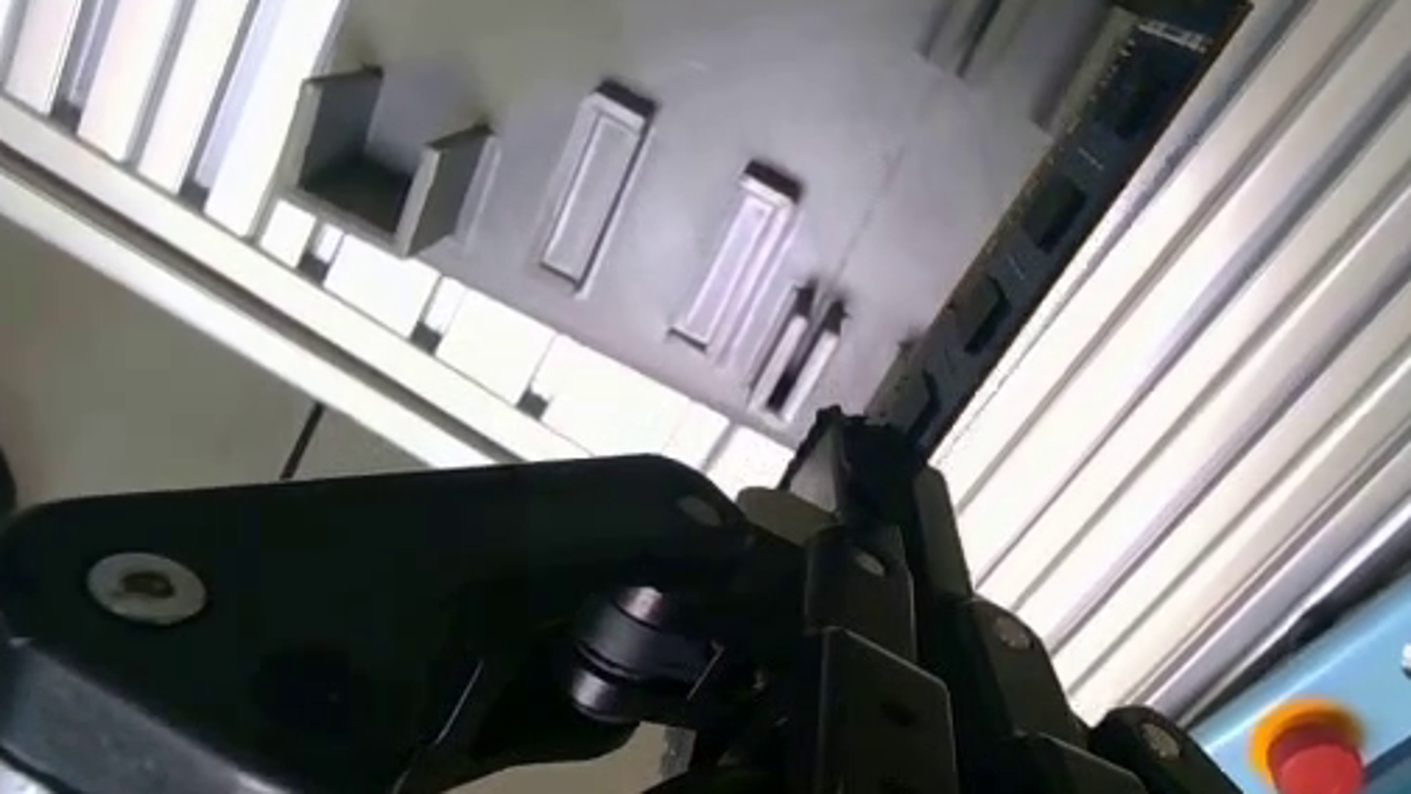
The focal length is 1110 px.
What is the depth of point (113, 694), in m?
0.063
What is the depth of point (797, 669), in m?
0.096
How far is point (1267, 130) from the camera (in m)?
0.314
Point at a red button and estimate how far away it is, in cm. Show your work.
Position in the image: (1317, 764)
Edges: (1276, 788), (1353, 749)
Size in pixels = √((1353 − 1276)² + (788 − 749)²) = 86 px
Actual size ≈ 2.7 cm
Depth = focal length × actual size ÷ size in pixels = 1110 × 2.7 ÷ 86 = 34.8 cm
